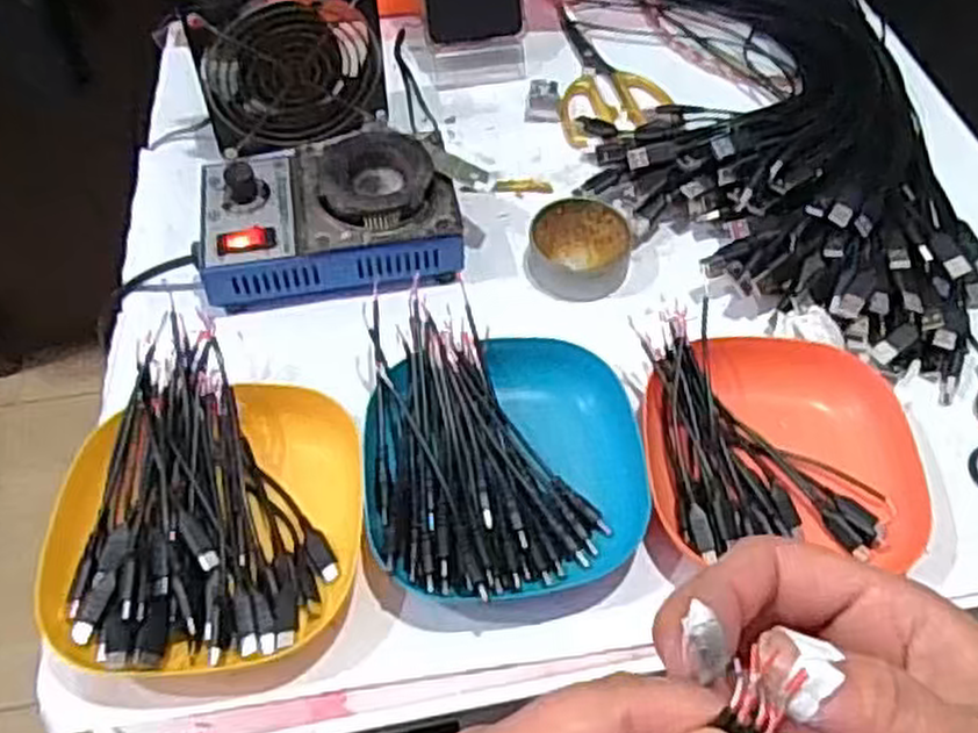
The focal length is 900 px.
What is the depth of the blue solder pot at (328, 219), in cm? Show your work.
Edges: (193, 246), (459, 205)
Real size ≈ 16.4 cm
Size in pixels = √((459 − 193)² + (246 − 205)²) = 269 px
Depth = focal length × real size / size in pixels = 900 × 16.4 / 269 = 54.9 cm
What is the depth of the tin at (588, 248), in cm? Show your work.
Edges: (529, 243), (635, 243)
Real size ≈ 6.7 cm
Size in pixels = 635 − 529 = 106 px
Depth = focal length × real size / size in pixels = 900 × 6.7 / 106 = 56.9 cm
